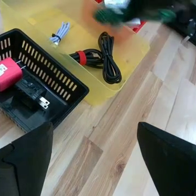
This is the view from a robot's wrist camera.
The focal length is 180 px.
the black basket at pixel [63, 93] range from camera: 293mm.
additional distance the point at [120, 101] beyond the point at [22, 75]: 100mm.
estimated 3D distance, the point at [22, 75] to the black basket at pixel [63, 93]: 72mm.
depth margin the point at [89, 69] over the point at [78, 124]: 76mm.
